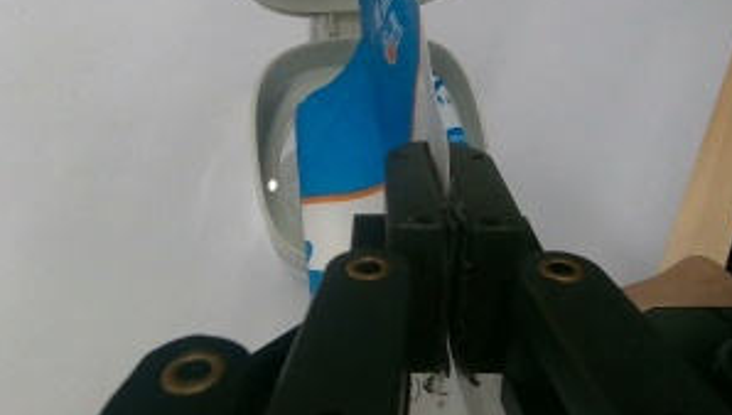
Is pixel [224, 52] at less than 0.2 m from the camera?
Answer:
no
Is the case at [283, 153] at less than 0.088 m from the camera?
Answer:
no
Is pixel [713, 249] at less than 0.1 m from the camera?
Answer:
no
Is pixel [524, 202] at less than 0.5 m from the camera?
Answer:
yes
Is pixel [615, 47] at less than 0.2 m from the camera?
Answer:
no
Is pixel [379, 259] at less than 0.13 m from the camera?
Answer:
yes
